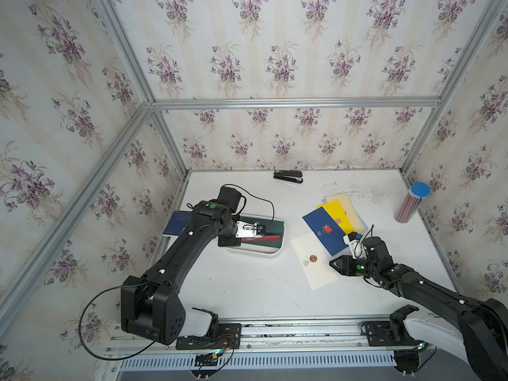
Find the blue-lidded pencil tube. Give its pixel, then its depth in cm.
(407, 207), 95.3 cm
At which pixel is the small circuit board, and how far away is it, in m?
(206, 358), 0.716 m
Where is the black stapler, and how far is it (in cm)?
(293, 176), 118.3 cm
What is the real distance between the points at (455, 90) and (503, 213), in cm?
50.3
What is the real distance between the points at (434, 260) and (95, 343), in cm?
120.5
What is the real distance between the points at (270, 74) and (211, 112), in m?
0.312
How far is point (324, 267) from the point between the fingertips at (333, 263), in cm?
5.4
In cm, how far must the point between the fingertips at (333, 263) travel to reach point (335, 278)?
6.5
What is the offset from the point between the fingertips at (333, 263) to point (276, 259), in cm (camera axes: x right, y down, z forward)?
-21.2, 0.0, 5.6
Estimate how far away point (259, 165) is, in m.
1.252
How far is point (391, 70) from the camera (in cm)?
90.4
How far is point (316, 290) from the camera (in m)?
0.844
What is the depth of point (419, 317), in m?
0.622
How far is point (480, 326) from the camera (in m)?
0.419
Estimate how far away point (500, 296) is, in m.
0.741
